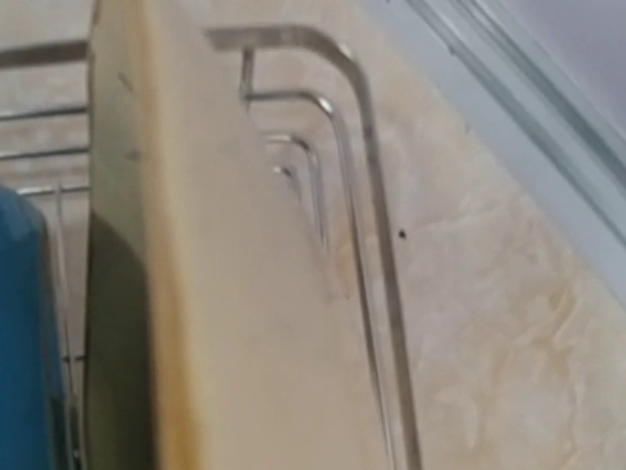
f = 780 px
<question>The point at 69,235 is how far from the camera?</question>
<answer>30.0 centimetres</answer>
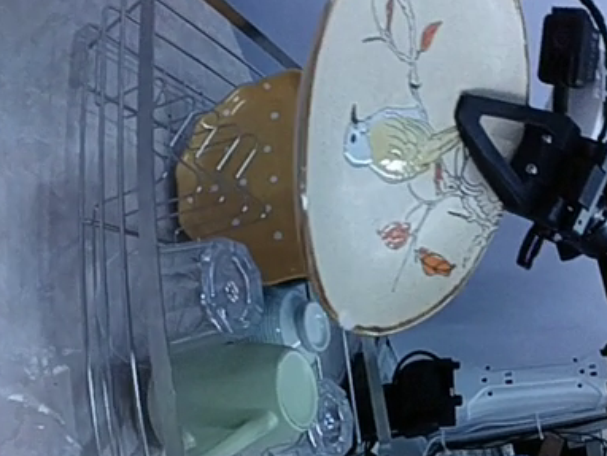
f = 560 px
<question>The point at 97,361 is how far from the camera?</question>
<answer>38.0 centimetres</answer>
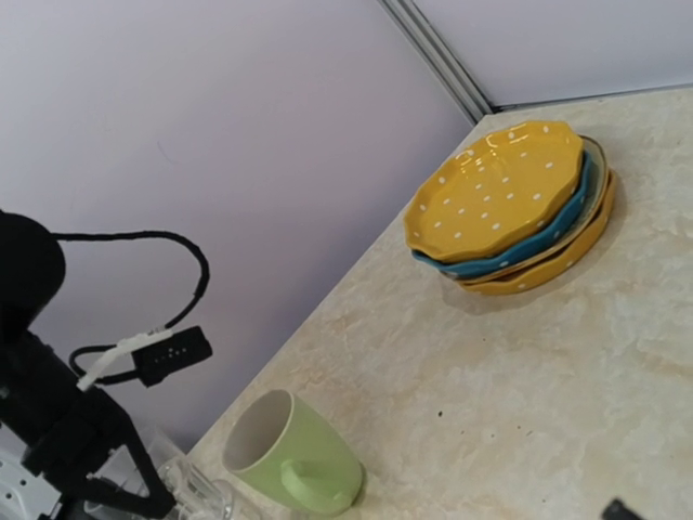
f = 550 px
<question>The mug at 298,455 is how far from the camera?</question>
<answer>40.3 centimetres</answer>
